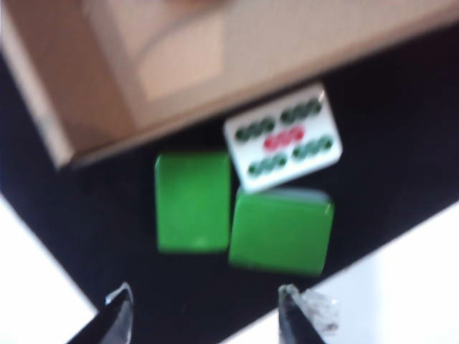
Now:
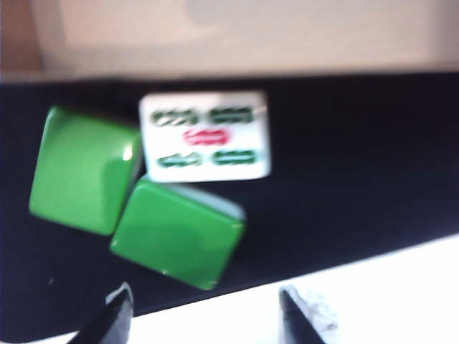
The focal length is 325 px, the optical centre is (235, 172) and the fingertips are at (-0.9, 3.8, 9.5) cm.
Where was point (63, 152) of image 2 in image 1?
[173, 191]
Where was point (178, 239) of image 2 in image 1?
[282, 236]
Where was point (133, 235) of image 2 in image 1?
[245, 244]
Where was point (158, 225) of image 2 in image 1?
[263, 229]
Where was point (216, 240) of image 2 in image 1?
[314, 229]
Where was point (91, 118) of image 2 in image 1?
[187, 156]
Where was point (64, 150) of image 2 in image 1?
[174, 189]
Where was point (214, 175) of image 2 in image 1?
[297, 171]
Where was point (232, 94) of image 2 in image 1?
[296, 93]
